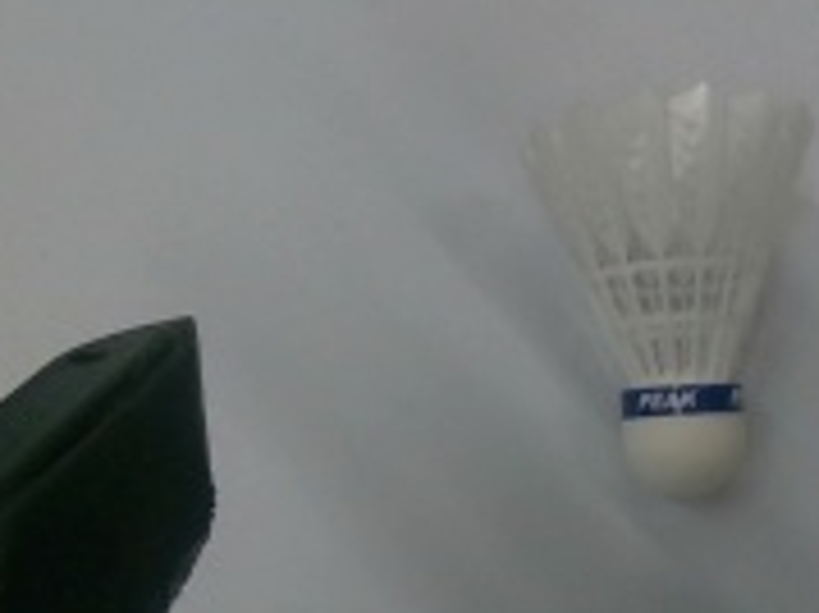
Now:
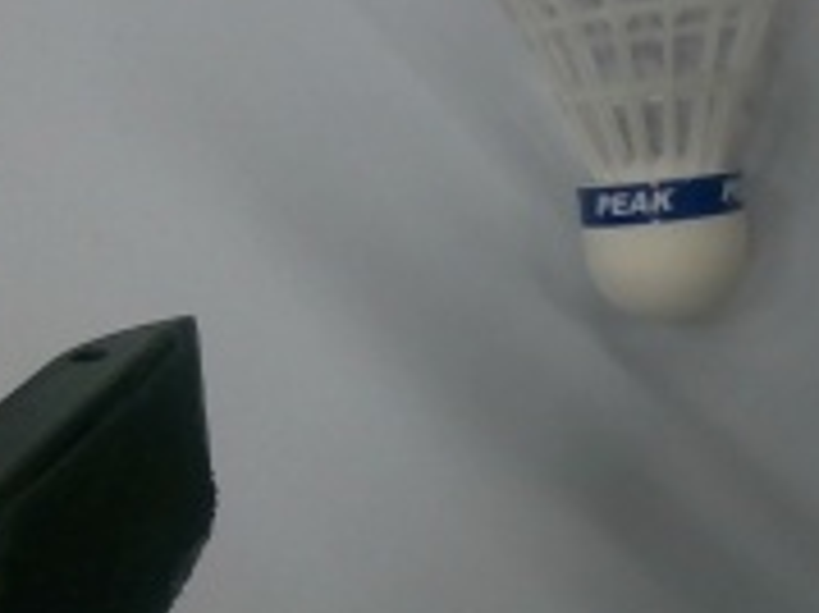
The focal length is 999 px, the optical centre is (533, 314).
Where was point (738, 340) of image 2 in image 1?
[737, 522]
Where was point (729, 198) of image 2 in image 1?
[735, 403]
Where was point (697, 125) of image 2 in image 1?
[714, 347]
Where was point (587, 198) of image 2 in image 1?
[630, 398]
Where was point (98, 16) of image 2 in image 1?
[257, 248]
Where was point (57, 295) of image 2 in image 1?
hidden
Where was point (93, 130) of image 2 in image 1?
[243, 330]
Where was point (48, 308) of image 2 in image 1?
hidden
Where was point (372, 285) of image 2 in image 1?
[452, 463]
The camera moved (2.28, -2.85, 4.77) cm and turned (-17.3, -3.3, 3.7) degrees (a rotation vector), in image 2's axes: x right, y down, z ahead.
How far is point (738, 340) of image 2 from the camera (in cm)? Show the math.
Same point in image 1: (737, 522)
Lens distortion: small
Without the rotation = (737, 522) rotated by (17.3, 3.3, -3.7) degrees = (798, 203)
Disparity in y = 203 - 340 = -137 px
Pixels from centre = 203 - 314 = -111 px
Depth = (focal length * move down - pixels from centre * move ahead) / disparity = (999 * (-2.85) - (-111) * 4.77) / (-137) = (-2847.15 - (-529.47)) / (-137) = -2317.68 / (-137) = 16.9 cm
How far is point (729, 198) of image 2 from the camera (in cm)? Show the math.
Same point in image 1: (735, 403)
Lens distortion: small
Without the rotation = (735, 403) rotated by (17.3, 3.3, -3.7) degrees = (797, 81)
Disparity in y = 81 - 198 = -117 px
Pixels from centre = 81 - 314 = -233 px
Depth = (focal length * move down - pixels from centre * move ahead) / disparity = (999 * (-2.85) - (-233) * 4.77) / (-117) = (-2847.15 - (-1111.41)) / (-117) = -1735.74 / (-117) = 14.8 cm
